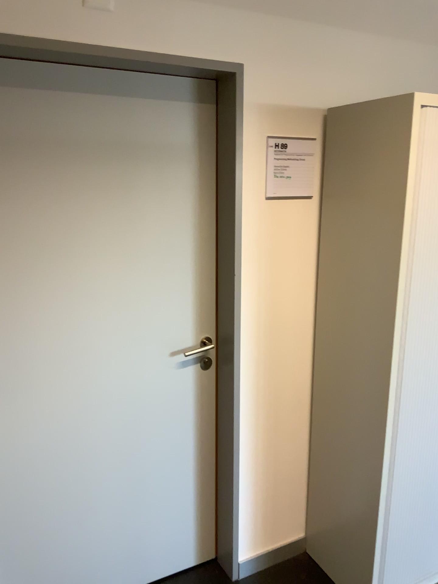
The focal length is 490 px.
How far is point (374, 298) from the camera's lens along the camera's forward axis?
1670 mm

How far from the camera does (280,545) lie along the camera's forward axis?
7.02 ft

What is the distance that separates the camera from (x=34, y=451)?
169 cm

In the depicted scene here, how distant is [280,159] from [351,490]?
1284mm

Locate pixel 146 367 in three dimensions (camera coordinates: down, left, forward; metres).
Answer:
(0.31, 0.27, 1.82)

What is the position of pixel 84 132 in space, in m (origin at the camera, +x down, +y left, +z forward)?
(-0.49, 0.43, 1.55)

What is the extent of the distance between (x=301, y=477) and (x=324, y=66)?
1.68 m

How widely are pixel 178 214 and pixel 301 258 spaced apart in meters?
0.51

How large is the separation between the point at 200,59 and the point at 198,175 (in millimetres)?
395

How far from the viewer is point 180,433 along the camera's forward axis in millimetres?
1957

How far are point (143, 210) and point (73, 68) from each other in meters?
0.49

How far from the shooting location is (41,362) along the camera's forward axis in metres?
1.64

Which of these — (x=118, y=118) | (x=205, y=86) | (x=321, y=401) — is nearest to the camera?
(x=118, y=118)

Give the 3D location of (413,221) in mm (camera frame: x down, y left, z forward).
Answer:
(-202, -611, 1522)

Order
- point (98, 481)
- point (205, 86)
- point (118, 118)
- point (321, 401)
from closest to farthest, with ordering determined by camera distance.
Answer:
point (118, 118)
point (205, 86)
point (98, 481)
point (321, 401)

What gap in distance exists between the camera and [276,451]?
203 centimetres

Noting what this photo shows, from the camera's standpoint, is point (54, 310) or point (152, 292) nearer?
point (54, 310)

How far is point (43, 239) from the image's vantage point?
1562 millimetres

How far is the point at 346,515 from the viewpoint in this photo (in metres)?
1.91

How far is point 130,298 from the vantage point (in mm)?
1740

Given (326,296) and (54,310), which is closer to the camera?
(54,310)

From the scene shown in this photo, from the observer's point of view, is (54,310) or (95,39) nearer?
(95,39)

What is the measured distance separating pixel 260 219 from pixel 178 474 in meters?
1.09
